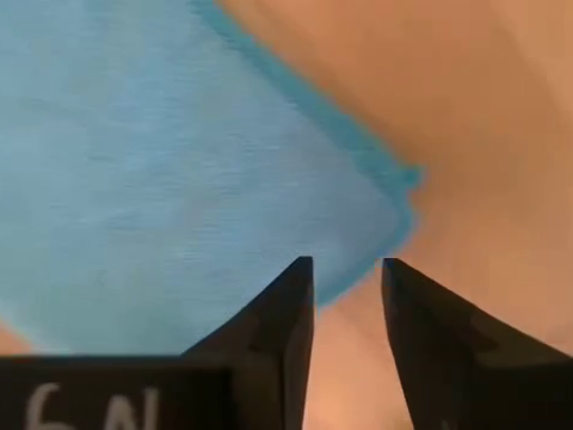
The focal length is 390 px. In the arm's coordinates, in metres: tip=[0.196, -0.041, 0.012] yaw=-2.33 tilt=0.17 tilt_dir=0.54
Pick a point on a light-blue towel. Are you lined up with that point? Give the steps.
Light-blue towel: pixel (152, 167)
Where the gripper would land: (359, 246)
Gap right in the image: about -0.072 m
Gap up in the image: about 0.025 m
Image right, in the arm's axes = (cos(yaw), sin(yaw)) = (cos(-2.33), sin(-2.33)) = (-0.688, -0.725)
Image up, in the arm's axes = (-sin(yaw), cos(yaw)) = (0.725, -0.688)
Move = gap right * image right + gap up * image up = -0.072 * (-0.688, -0.725) + 0.025 * (0.725, -0.688) = (0.068, 0.035) m
Goal = tip + move = (0.196, -0.041) + (0.068, 0.035) = (0.264, -0.006) m
Distance to move = sqrt(0.068^2 + 0.035^2) = 0.076 m
Lined up (within 0.02 m)? 0.076 >= 0.02, so no
